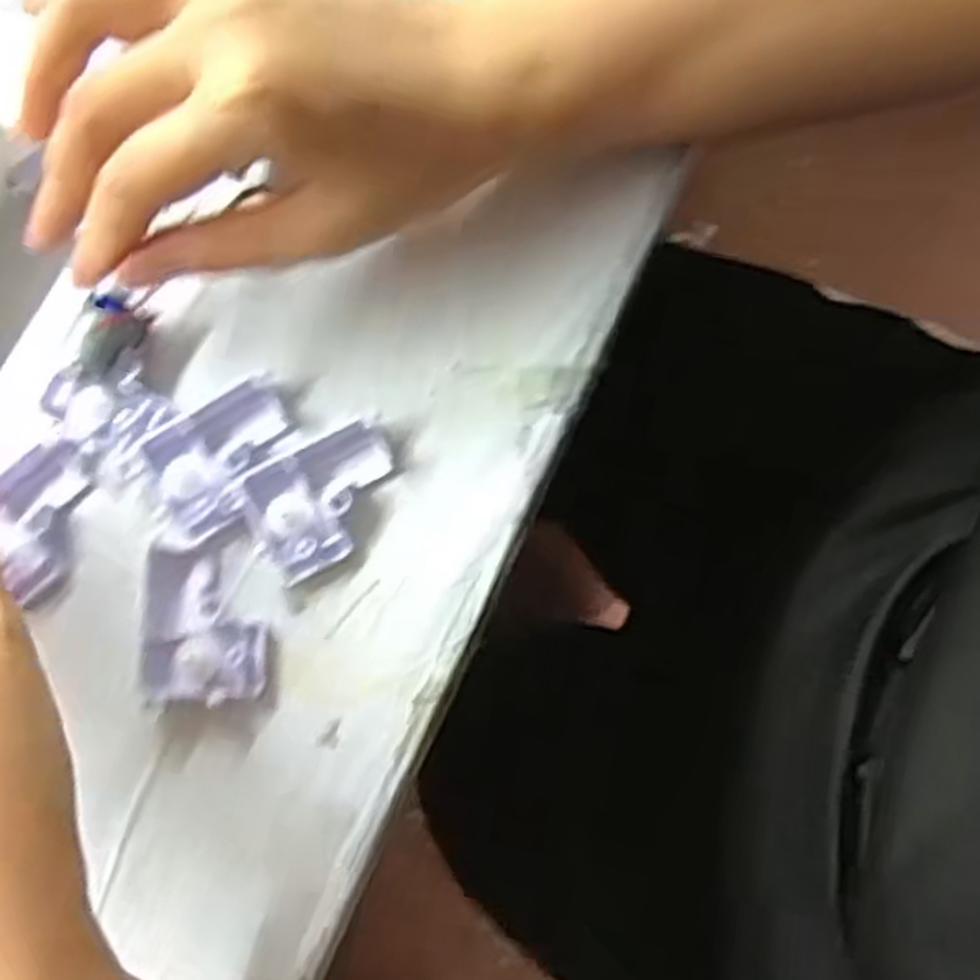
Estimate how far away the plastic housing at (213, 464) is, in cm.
30.3
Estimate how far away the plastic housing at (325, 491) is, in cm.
30.1
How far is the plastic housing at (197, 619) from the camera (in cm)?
29.4
